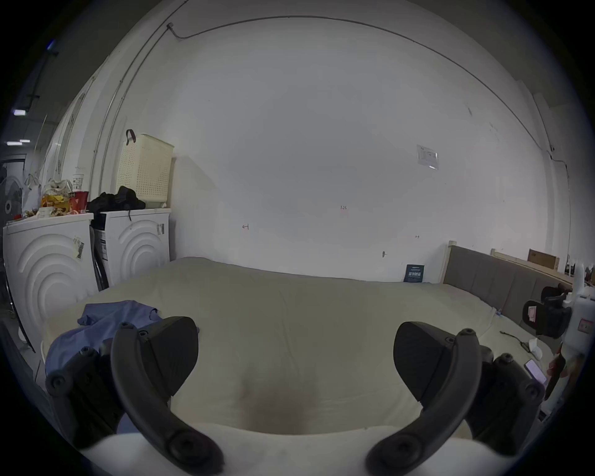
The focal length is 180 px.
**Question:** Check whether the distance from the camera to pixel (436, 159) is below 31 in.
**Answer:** no

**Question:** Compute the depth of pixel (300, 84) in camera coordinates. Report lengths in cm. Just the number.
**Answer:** 100.1

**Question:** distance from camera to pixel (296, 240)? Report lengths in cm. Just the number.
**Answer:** 116.0

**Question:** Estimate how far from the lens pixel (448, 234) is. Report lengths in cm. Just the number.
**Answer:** 108.5

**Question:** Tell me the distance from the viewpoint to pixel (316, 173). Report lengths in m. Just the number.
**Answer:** 1.097

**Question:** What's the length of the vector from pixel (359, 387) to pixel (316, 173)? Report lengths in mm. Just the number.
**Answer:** 1115

